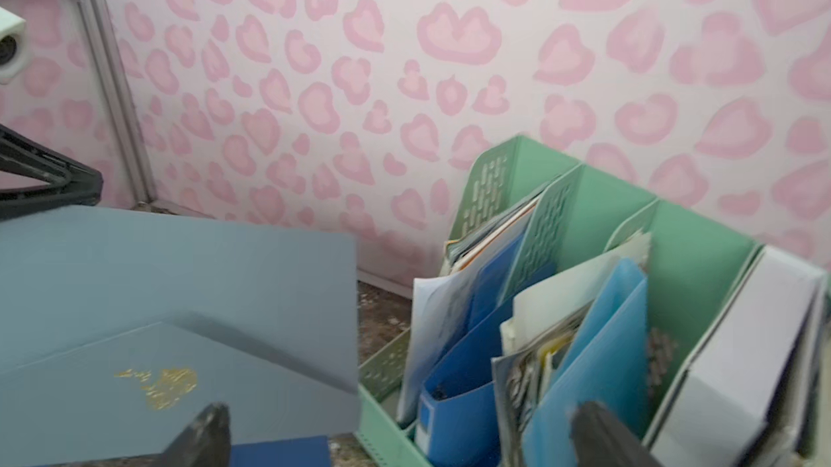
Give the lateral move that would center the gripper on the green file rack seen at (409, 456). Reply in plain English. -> For the fingers to line up with the green file rack seen at (409, 456), the hand should shift 0.7 cm to the right.
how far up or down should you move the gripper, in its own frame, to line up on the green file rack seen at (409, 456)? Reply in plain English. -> In the gripper frame, the green file rack seen at (409, 456)'s up/down displacement from the approach line is 31.8 cm down.
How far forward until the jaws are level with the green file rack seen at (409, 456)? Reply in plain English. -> The forward distance from the fingertips along the tool axis to the green file rack seen at (409, 456) is 20.0 cm.
